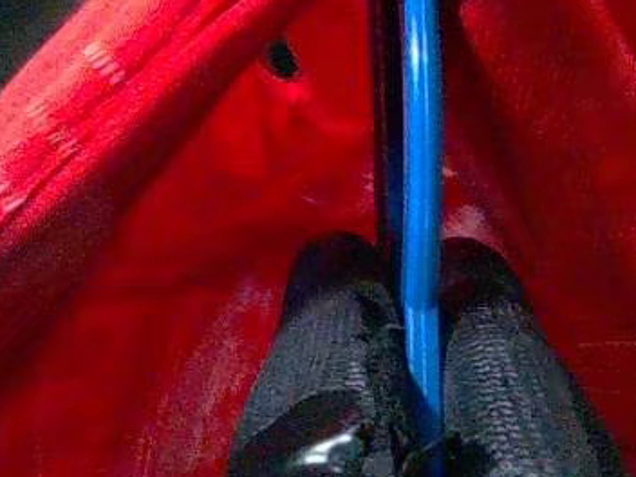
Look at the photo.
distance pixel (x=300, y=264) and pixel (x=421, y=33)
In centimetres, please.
3.0 centimetres
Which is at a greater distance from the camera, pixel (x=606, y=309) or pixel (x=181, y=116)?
Pixel (x=606, y=309)
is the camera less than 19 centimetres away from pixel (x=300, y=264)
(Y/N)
Y
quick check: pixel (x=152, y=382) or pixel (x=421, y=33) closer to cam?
Pixel (x=421, y=33)
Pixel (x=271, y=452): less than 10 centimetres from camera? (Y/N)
Y
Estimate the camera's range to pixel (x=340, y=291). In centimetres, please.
7.7 centimetres
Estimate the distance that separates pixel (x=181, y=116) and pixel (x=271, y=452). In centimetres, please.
3.3 centimetres
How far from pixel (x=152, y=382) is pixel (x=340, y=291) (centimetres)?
9.8 centimetres
